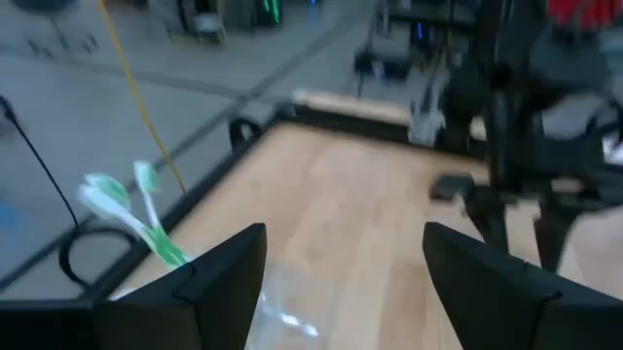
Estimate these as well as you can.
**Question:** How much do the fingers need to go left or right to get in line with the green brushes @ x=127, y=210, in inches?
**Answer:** Left by 6.8 inches.

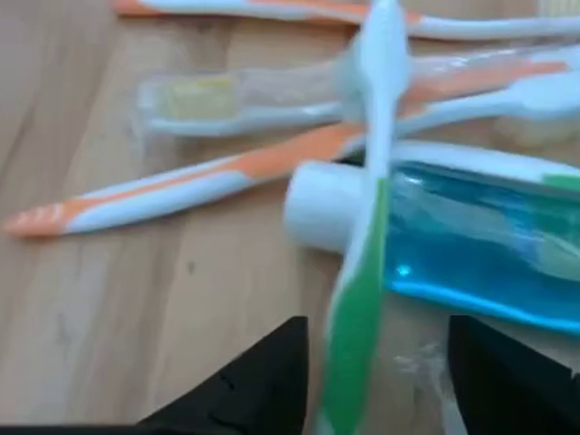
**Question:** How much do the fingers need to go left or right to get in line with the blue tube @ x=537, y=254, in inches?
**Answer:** Right by 1.2 inches.

